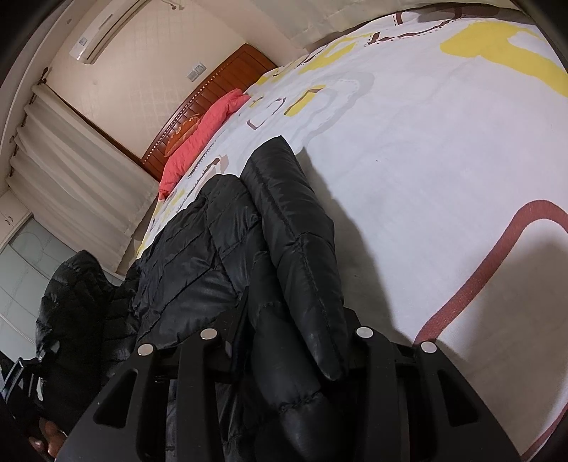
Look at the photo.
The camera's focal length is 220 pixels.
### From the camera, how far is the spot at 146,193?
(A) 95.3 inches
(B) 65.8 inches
(B)

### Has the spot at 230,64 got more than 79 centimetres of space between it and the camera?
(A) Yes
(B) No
(A)

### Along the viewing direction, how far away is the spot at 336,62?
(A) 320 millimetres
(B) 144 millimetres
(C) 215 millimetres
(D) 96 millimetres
(A)

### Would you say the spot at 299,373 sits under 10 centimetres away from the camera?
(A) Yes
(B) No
(A)

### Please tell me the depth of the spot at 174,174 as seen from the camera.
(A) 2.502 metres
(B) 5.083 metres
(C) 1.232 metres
(C)

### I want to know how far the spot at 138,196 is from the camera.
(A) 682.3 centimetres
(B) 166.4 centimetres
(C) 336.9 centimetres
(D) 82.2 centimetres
(B)

